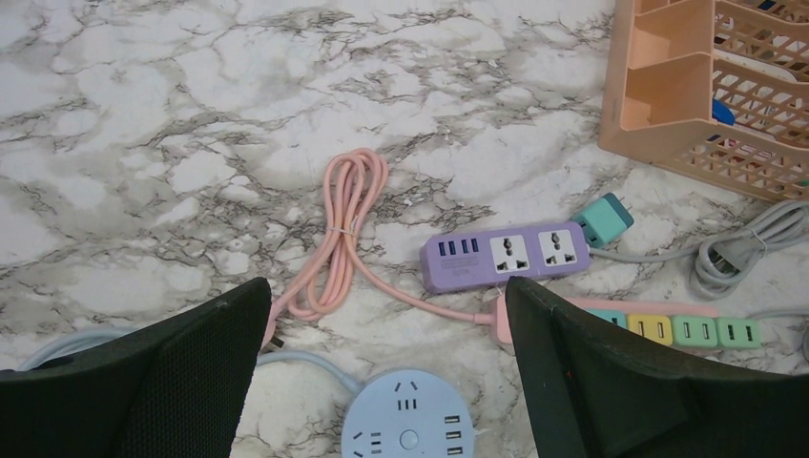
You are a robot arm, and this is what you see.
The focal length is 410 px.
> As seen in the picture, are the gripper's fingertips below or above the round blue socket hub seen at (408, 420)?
above
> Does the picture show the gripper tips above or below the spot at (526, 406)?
above
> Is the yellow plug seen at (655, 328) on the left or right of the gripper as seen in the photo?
right
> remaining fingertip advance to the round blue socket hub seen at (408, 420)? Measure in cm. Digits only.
1.7
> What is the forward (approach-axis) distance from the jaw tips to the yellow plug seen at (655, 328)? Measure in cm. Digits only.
7.5
